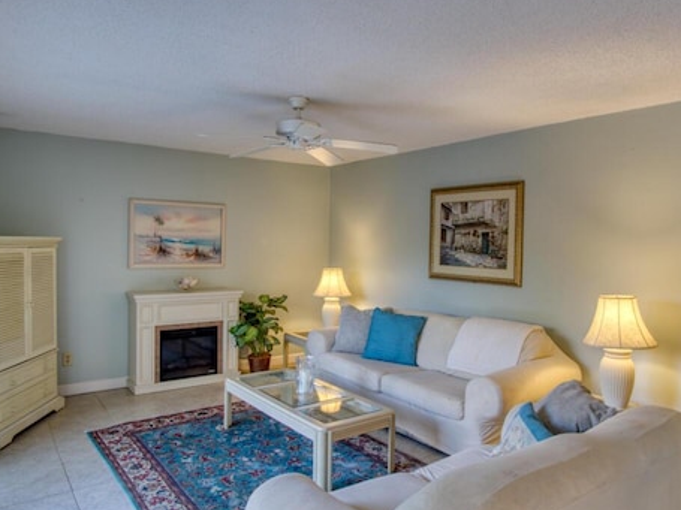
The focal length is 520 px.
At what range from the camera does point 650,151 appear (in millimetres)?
3318

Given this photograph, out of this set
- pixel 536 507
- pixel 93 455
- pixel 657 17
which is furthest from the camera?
pixel 93 455

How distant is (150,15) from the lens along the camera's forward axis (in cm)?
216

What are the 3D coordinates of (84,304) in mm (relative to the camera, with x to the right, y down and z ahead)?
(-2411, 464, 4969)

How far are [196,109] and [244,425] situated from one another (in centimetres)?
243

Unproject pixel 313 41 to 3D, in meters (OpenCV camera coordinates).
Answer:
(-0.12, -0.99, 2.37)

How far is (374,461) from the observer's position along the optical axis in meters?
3.47

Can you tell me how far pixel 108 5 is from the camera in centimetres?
208

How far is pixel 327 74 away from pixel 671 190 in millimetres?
2300

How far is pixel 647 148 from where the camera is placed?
10.9 feet

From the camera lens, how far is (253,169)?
586cm

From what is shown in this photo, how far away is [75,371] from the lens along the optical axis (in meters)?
4.93

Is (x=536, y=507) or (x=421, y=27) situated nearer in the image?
(x=536, y=507)

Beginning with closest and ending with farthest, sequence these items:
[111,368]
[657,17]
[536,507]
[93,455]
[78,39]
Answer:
[536,507], [657,17], [78,39], [93,455], [111,368]

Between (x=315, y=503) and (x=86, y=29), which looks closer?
(x=315, y=503)

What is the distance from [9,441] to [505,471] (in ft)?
12.2

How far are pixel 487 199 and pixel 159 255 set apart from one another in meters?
3.27

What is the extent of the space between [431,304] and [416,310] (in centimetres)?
19

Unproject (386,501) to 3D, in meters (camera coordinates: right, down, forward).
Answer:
(0.19, 0.99, 2.07)

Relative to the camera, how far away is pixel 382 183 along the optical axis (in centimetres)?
556

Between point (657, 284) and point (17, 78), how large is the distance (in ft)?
13.7

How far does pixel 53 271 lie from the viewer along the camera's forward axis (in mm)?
4463

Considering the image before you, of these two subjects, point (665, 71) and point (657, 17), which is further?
point (665, 71)
